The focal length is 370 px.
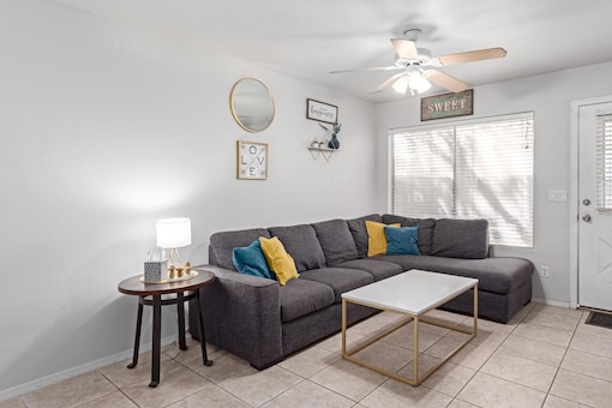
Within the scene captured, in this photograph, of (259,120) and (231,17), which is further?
(259,120)

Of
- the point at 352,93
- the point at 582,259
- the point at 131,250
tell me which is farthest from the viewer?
the point at 352,93

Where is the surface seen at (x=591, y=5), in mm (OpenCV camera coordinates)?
(1857, -1293, 2270)

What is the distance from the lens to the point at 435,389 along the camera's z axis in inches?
90.6

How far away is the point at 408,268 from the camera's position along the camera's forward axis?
12.9 ft

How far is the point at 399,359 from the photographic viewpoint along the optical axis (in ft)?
8.84

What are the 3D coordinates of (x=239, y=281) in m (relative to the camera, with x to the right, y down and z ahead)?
(-0.47, 0.55, 2.70)

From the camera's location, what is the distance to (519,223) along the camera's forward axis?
4.04m

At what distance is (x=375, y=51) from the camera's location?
3.14 metres

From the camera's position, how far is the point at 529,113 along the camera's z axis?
389 cm

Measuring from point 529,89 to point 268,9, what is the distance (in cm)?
302

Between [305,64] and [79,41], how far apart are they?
6.06 ft

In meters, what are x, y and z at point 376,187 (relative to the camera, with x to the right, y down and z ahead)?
(1.02, -0.24, 5.32)

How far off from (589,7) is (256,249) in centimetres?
296

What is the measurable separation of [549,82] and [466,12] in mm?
1963

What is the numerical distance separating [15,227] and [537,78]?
471 centimetres

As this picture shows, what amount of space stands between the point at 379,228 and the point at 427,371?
7.25 ft

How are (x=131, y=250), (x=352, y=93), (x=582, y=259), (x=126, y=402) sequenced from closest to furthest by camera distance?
(x=126, y=402)
(x=131, y=250)
(x=582, y=259)
(x=352, y=93)

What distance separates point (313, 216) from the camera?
4339 mm

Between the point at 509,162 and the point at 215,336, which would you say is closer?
the point at 215,336

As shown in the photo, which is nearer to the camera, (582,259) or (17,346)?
(17,346)

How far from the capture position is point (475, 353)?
9.09 feet

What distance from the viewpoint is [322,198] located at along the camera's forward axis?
175 inches
